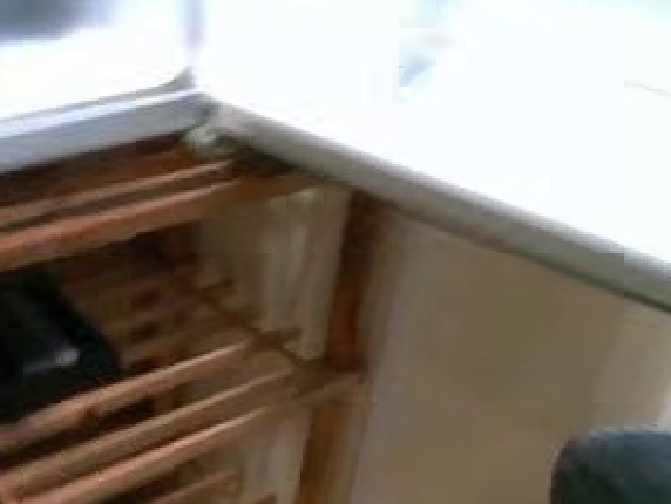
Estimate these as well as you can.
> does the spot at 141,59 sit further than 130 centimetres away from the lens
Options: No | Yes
No
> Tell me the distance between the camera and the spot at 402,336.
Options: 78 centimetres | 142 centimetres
78 centimetres
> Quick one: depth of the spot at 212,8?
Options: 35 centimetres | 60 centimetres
60 centimetres
